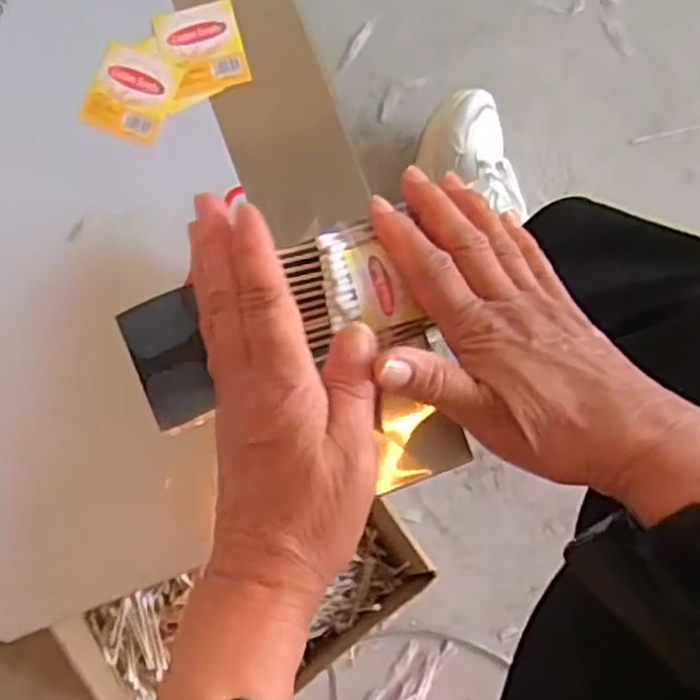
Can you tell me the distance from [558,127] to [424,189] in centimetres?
54.4

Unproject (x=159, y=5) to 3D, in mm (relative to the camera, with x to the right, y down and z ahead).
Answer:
(-93, -169, 379)

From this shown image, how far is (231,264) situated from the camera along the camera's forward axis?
12.58 inches

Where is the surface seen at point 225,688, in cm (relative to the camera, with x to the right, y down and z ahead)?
(-4.3, 11.7, 26.9)

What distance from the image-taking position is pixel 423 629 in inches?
31.23

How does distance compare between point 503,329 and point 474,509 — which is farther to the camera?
point 474,509

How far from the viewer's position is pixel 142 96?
1.226 ft

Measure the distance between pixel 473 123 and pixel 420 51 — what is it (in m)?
0.233

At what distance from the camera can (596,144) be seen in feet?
2.848

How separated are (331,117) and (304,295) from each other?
0.092 metres

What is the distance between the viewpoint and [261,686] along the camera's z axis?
0.271 m

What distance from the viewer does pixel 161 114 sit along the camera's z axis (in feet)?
1.227

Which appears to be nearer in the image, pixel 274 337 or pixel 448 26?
pixel 274 337

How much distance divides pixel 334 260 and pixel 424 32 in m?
0.688

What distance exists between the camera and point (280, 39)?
0.380 meters

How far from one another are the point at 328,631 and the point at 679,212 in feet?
1.945

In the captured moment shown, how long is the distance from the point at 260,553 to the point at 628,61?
2.577 ft

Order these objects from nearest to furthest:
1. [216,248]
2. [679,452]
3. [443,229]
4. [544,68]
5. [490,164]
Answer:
[679,452], [216,248], [443,229], [490,164], [544,68]

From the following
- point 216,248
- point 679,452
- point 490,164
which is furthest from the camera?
point 490,164

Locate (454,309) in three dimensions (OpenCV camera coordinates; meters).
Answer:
(0.045, -0.017, 0.332)

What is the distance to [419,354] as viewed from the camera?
1.030ft

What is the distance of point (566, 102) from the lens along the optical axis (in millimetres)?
852
